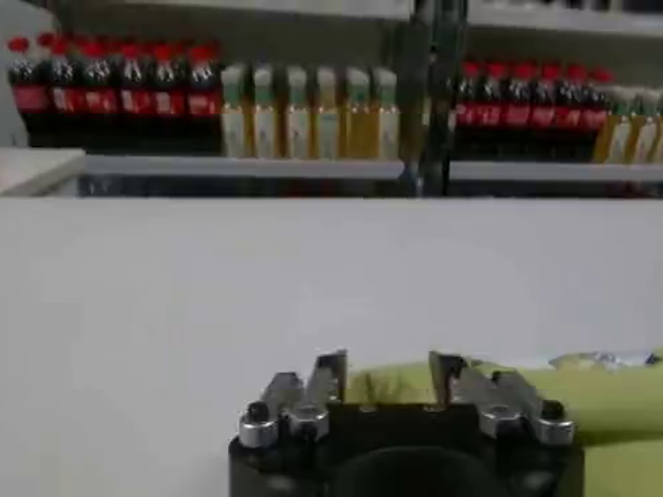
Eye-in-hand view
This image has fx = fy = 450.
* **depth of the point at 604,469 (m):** 0.20
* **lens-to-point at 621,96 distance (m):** 1.10
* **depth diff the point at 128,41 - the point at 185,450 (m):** 0.84
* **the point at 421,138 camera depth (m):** 1.00
